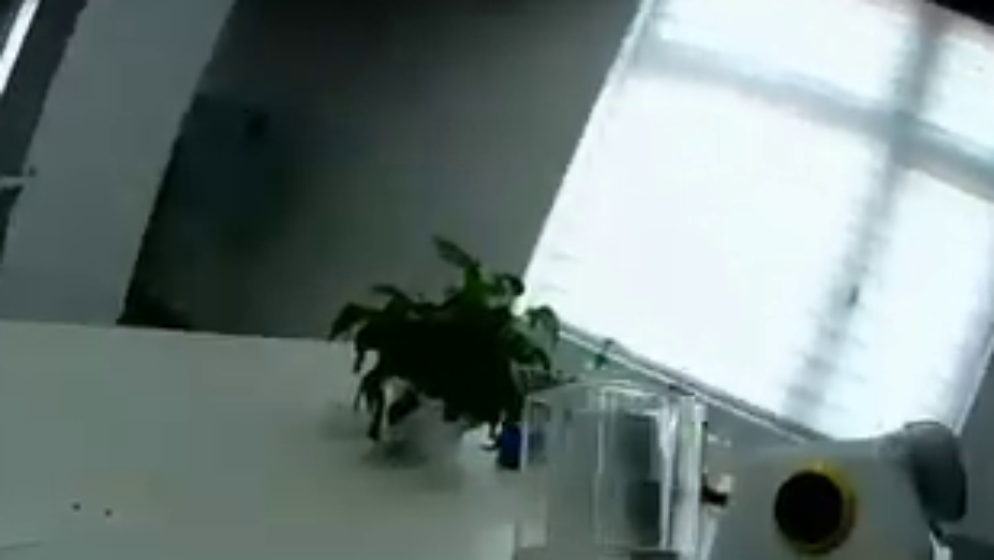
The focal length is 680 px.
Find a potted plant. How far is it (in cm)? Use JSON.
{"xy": [455, 362], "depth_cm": 107.2}
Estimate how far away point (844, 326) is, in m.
2.393
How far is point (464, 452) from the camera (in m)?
1.278
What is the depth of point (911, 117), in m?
2.285
